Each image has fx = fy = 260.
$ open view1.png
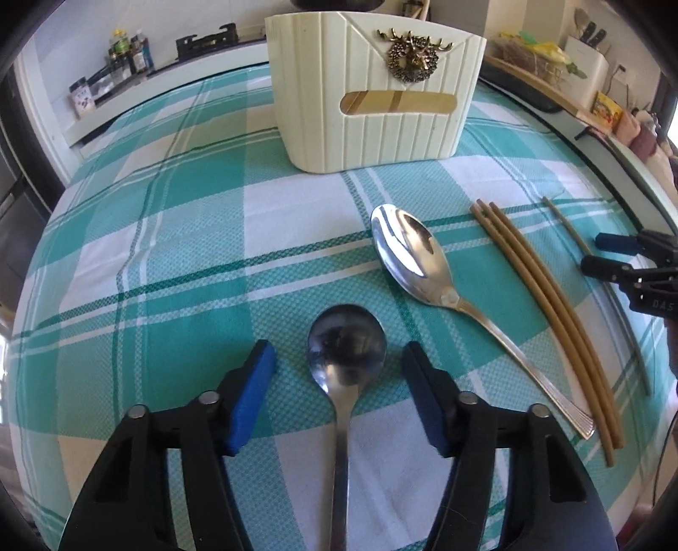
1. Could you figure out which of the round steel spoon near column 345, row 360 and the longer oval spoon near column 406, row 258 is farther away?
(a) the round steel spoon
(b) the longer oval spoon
b
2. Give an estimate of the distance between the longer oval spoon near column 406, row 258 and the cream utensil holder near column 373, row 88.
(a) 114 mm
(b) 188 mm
a
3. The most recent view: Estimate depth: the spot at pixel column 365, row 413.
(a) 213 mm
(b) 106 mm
b
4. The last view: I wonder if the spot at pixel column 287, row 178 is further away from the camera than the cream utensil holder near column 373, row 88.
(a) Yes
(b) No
a
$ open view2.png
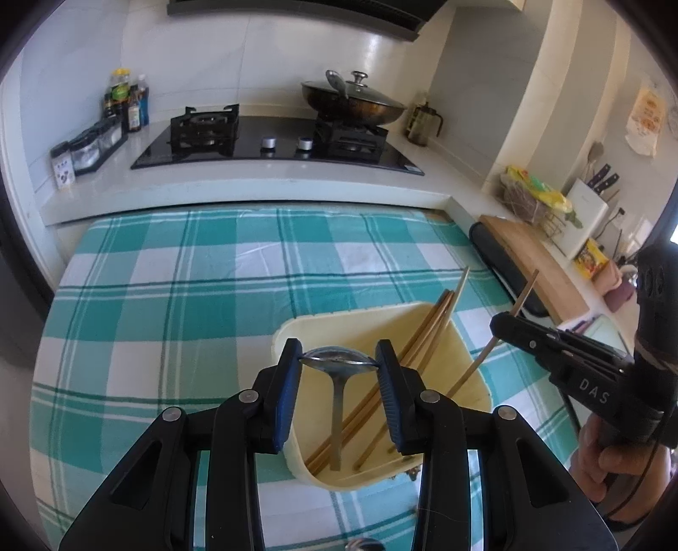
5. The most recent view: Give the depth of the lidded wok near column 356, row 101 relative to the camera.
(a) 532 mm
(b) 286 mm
a
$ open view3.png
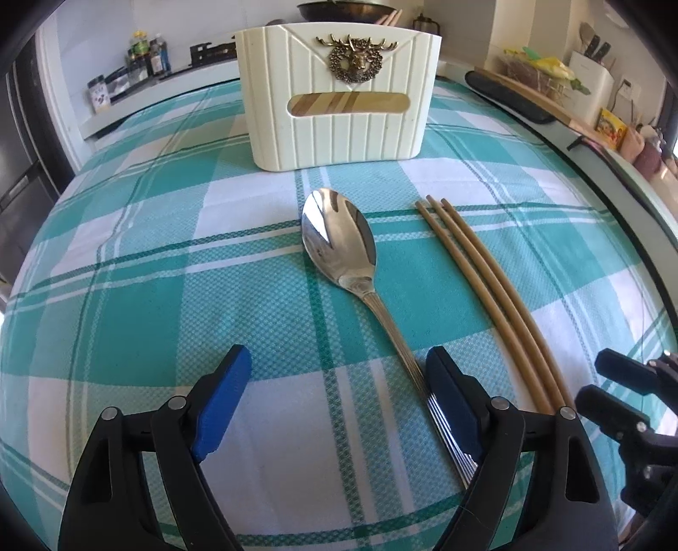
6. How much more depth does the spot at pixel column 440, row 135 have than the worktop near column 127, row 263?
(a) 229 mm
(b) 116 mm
b
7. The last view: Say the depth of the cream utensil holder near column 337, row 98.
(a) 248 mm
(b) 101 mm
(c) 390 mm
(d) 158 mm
d
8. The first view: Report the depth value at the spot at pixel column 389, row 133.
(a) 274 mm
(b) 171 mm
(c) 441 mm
b
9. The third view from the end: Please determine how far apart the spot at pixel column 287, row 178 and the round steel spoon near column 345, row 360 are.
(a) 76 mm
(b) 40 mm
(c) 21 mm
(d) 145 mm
d
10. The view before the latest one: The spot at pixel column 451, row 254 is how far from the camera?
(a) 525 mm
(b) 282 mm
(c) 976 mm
a
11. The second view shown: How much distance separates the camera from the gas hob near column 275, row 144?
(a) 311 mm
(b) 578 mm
b
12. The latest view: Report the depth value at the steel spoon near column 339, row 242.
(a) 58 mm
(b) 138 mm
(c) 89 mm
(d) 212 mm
b
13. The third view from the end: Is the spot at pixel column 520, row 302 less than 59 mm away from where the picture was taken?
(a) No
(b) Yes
a
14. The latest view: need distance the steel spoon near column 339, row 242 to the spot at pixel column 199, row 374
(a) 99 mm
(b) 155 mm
a
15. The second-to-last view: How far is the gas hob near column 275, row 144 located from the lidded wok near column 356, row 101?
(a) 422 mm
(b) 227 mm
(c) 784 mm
b
